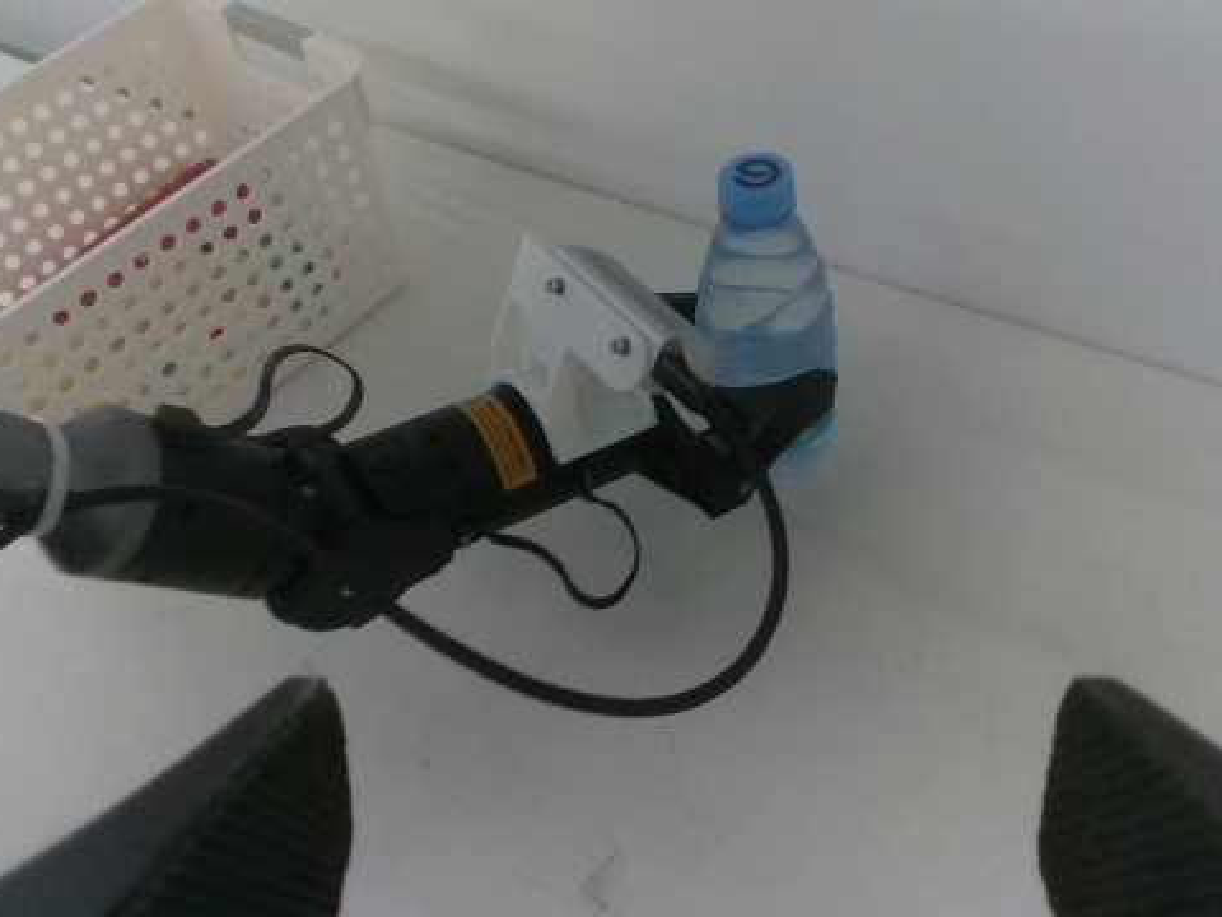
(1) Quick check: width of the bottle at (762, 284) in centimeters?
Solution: 5.1
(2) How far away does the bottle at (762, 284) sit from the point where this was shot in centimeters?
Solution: 47.5
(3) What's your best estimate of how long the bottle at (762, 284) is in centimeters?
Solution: 9.5
